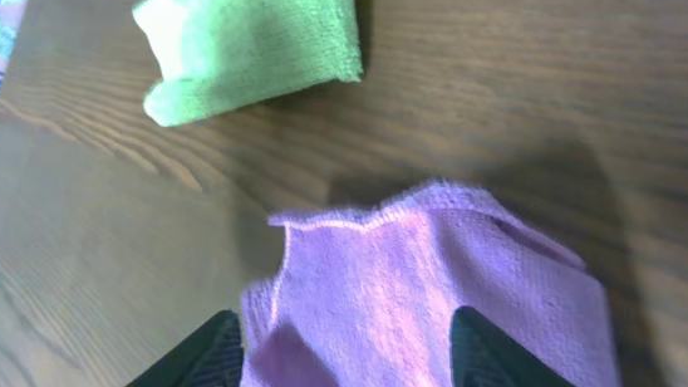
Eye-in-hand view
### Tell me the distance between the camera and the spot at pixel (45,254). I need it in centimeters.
41.5

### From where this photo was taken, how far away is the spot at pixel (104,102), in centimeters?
39.8

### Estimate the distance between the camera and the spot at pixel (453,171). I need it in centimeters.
19.8

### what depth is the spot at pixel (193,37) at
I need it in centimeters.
27.3

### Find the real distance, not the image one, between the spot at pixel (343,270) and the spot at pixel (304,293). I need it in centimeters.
2.5

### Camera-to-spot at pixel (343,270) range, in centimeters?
18.1

